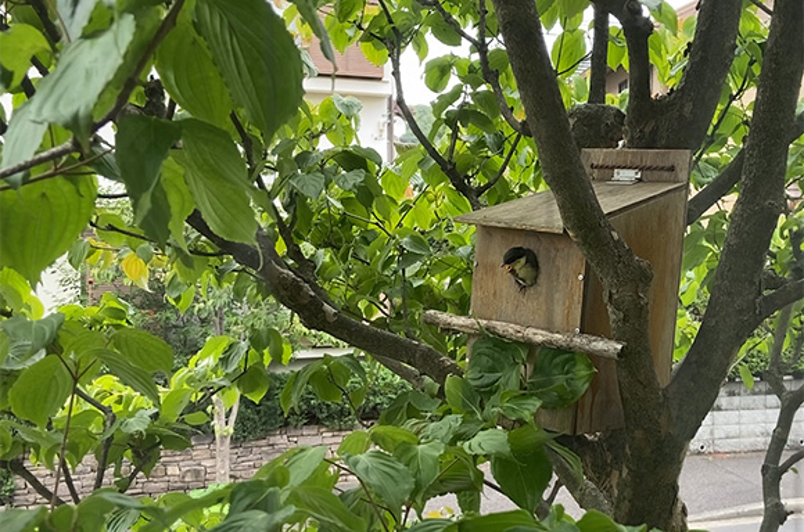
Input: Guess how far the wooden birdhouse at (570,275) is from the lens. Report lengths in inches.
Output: 42.1 in, roughly.
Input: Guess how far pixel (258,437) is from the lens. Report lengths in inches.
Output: 56.2 in, roughly.
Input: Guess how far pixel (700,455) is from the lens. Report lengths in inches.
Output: 50.3 in, roughly.
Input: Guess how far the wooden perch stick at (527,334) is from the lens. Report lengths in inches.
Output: 41.9 in, roughly.
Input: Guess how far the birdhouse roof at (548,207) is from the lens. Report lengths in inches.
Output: 43.2 in, roughly.
